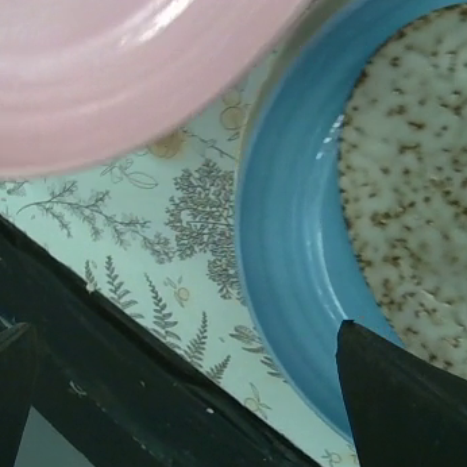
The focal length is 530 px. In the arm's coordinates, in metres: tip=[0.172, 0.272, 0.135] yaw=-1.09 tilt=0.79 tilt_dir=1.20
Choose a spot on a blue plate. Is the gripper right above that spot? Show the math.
Blue plate: pixel (304, 285)
Going straight down, the gripper lands at: (321, 253)
Gap right in the image ≈ -0.006 m
Gap up in the image ≈ -0.015 m
Image right, in the arm's axes = (cos(yaw), sin(yaw)) = (cos(-1.09), sin(-1.09)) = (0.462, -0.887)
Image up, in the arm's axes = (-sin(yaw), cos(yaw)) = (0.887, 0.462)
Move = gap right × image right + gap up × image up = -0.006 × (0.462, -0.887) + (-0.015) × (0.887, 0.462) = (-0.016, -0.002) m
Goal = tip + move = (0.172, 0.272) + (-0.016, -0.002) = (0.156, 0.270) m
Distance to move = √((-0.016)² + (-0.002)²) = 0.016 m
Lined up (within 0.02 m)? 0.016 < 0.02, so yes
